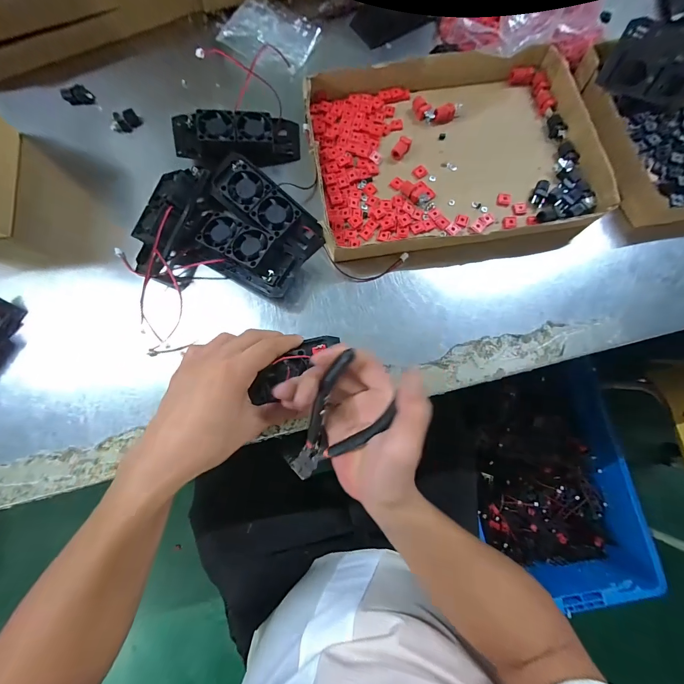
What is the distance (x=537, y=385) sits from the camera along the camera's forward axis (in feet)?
2.775

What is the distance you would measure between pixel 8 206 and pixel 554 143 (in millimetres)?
644

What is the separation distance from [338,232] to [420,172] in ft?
0.409

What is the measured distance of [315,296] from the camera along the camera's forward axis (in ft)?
1.102

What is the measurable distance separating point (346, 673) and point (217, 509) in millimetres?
309

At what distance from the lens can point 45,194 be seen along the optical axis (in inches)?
15.33

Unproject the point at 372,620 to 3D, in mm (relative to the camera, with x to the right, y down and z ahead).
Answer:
(29, 268, 300)

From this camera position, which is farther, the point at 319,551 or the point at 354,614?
the point at 319,551

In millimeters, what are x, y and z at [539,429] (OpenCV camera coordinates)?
(525, 234, 831)

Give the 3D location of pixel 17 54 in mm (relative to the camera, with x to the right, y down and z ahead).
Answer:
(-392, -347, 377)

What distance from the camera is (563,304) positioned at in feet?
1.109

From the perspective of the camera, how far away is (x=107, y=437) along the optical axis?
0.306m

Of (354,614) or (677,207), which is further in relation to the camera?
(677,207)

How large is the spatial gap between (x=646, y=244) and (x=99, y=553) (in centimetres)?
59.1

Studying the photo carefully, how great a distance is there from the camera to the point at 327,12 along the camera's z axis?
16.52 inches

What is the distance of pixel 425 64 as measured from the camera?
37.9 cm

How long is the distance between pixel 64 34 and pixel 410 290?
53.2cm

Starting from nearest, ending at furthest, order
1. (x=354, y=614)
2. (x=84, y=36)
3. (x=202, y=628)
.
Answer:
(x=354, y=614) < (x=84, y=36) < (x=202, y=628)

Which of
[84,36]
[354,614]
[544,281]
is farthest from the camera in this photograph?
[84,36]

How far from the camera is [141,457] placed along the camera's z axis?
0.216 meters

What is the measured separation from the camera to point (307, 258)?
0.345 metres

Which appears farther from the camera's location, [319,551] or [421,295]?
[319,551]

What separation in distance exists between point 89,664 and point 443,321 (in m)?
0.401
